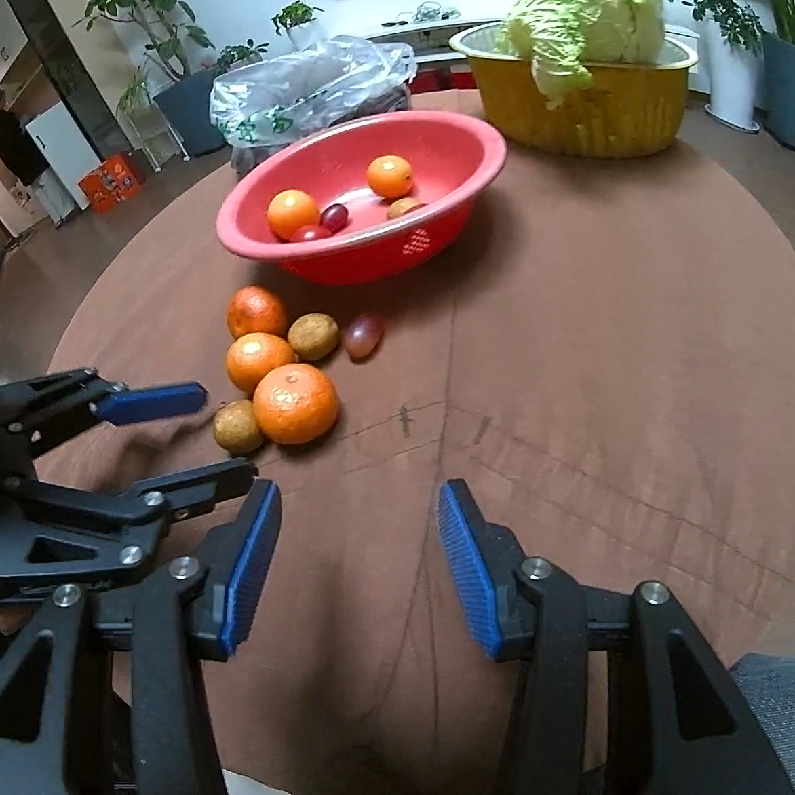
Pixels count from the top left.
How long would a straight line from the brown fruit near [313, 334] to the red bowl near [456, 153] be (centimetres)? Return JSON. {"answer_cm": 17.9}
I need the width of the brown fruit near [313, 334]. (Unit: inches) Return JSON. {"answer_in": 1.0}
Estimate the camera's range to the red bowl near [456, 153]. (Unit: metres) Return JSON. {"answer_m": 0.265}
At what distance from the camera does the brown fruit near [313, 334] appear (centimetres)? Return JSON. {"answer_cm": 21.4}
